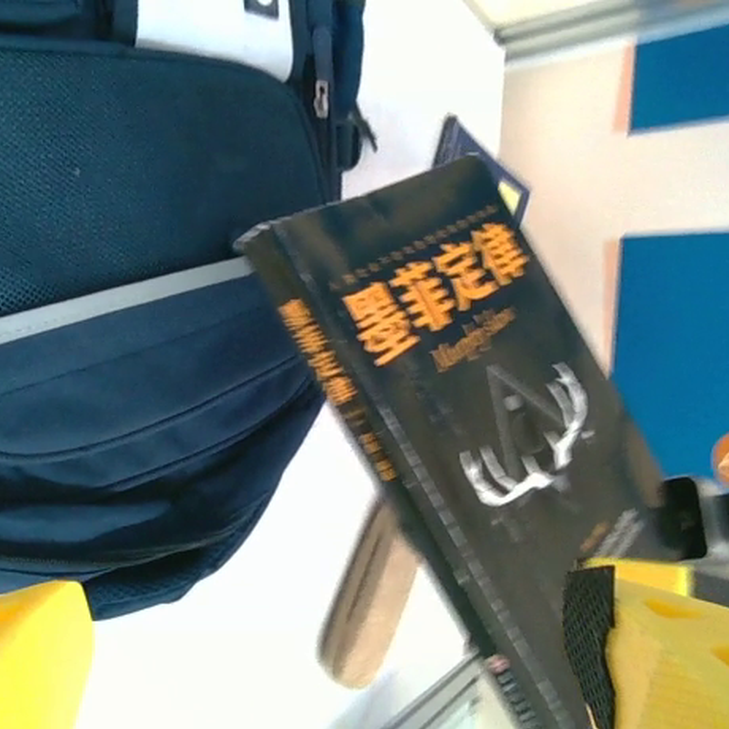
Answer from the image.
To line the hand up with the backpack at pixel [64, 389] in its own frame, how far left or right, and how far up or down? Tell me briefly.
Move 10.8 cm to the left and 4.5 cm down.
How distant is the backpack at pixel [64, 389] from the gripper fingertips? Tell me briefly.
About 19.4 cm.
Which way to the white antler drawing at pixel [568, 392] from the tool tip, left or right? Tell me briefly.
From what I can see, right.
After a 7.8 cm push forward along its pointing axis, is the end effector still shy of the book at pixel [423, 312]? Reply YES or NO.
YES.
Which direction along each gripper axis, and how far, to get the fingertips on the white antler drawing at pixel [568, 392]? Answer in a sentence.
Shift 10.6 cm to the right, 5.8 cm down and 17.8 cm forward.
